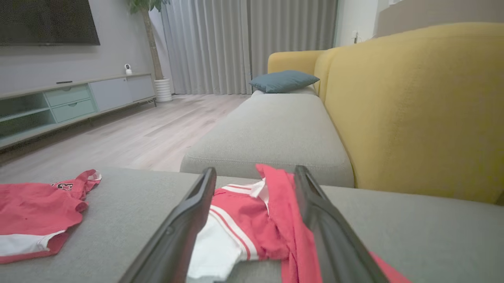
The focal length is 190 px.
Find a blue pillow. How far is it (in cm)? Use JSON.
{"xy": [275, 83], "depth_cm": 157.2}
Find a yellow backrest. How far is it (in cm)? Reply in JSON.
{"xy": [415, 95], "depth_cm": 38.2}
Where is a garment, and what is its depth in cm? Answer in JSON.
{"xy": [42, 207], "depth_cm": 32.9}
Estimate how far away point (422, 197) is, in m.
0.375
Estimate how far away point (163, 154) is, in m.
1.454
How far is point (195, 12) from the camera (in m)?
3.333
